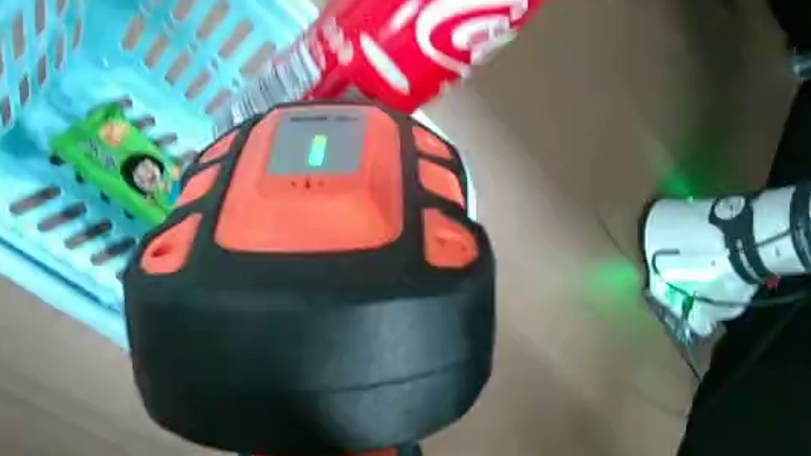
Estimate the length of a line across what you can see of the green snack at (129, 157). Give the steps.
Real size ~ 5.5 cm
Endpoints: (99, 189), (149, 138)
Size in the image = sqrt((149 - 99)**2 + (189 - 138)**2) = 71 px
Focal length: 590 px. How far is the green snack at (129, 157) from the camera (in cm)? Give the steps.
Distance = focal length * real size / size in the image = 590 * 5.5 / 71 = 45.7 cm
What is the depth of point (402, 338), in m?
0.08
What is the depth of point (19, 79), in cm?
37.2
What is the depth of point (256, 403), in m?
0.08
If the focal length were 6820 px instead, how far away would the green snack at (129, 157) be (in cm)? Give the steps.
Distance = focal length * real size / size in the image = 6820 * 5.5 / 71 = 528.3 cm
